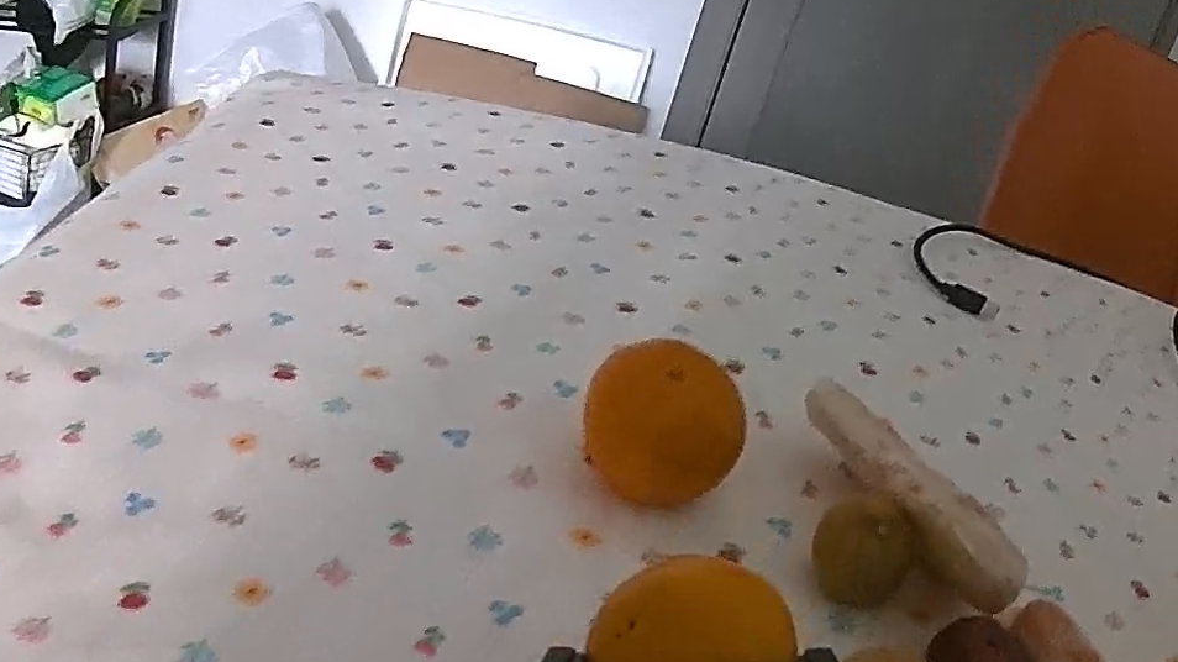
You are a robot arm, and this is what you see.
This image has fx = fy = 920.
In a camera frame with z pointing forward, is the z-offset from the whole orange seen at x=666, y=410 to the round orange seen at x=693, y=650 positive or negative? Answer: Negative.
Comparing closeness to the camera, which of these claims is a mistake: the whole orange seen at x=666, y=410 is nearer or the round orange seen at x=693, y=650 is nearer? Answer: The whole orange is nearer.
